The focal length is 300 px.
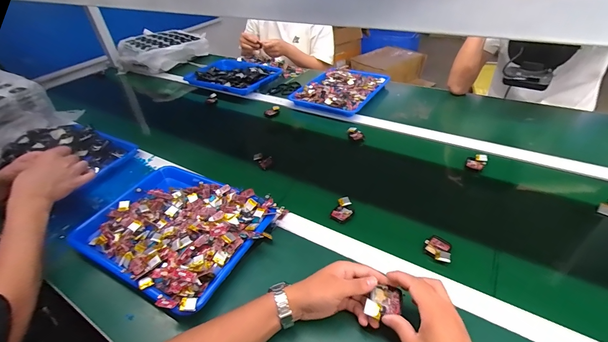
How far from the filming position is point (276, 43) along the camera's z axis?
1.169 meters

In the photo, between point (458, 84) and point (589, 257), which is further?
point (458, 84)

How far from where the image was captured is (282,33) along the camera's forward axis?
49.41 inches

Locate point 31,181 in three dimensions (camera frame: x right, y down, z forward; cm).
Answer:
(-47.1, 1.8, 51.9)

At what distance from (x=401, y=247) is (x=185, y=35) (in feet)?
4.362

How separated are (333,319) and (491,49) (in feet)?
3.063

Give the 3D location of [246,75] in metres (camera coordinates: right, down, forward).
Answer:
(-0.209, -0.352, 1.100)

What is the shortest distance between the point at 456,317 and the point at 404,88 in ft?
2.751

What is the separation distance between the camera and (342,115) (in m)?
0.897

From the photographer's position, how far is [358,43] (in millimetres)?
2532

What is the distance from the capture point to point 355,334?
1.374ft

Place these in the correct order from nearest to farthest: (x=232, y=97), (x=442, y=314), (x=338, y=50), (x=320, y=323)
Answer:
(x=442, y=314) < (x=320, y=323) < (x=232, y=97) < (x=338, y=50)

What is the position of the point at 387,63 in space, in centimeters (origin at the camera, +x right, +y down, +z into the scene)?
(64.5, -83.3, 233.4)

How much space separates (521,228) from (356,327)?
90.1cm

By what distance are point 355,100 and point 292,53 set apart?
44.3 centimetres

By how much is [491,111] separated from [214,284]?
37.04 inches

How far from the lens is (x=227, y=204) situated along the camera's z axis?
592 mm

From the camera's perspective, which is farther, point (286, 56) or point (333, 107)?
point (286, 56)

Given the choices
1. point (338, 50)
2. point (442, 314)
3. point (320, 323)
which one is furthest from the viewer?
point (338, 50)

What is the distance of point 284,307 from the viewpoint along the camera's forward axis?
0.402 metres

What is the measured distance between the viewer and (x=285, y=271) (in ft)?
1.728

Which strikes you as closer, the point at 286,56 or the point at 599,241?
the point at 599,241

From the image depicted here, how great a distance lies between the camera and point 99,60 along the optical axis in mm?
1806
